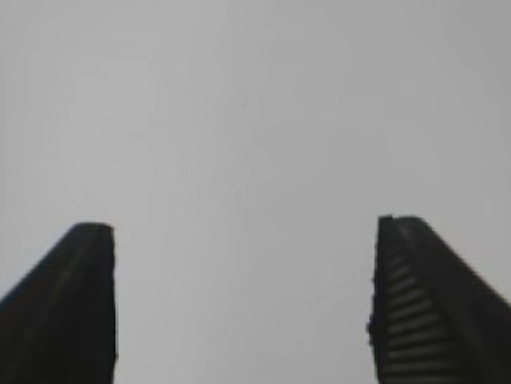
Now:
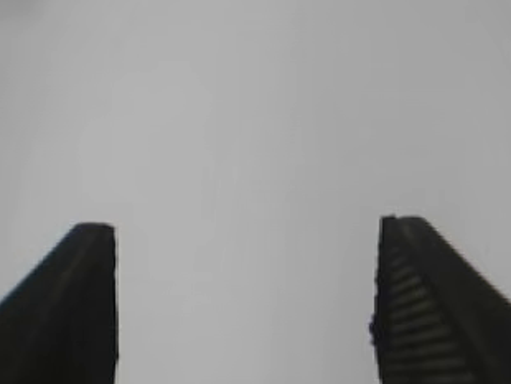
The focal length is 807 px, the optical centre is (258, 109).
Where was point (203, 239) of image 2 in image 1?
[139, 225]
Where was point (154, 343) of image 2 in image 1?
hidden
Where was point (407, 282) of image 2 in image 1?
on the gripper
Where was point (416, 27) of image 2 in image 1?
[361, 29]
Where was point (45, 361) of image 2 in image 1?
on the gripper
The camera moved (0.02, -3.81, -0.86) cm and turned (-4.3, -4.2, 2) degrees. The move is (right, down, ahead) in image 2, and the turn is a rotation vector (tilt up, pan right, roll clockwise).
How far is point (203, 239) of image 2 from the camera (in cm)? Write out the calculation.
Same point in image 1: (139, 225)
Lens distortion: small
With the camera's turn undone = (139, 225) rotated by (4.3, 4.2, -2) degrees = (203, 166)
Shift in y = 166 - 239 = -73 px
Pixels from centre = 166 - 109 = 57 px
Depth = (focal length * move down - pixels from centre * move ahead) / shift = (807 * (-3.81) - 57 * (-0.86)) / (-73) = (-3074.67 - (-49.02)) / (-73) = -3025.65 / (-73) = 41.4 cm
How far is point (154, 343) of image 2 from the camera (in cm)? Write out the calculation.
Same point in image 1: hidden, so can't triangulate
Depth ≈ 38.6 cm
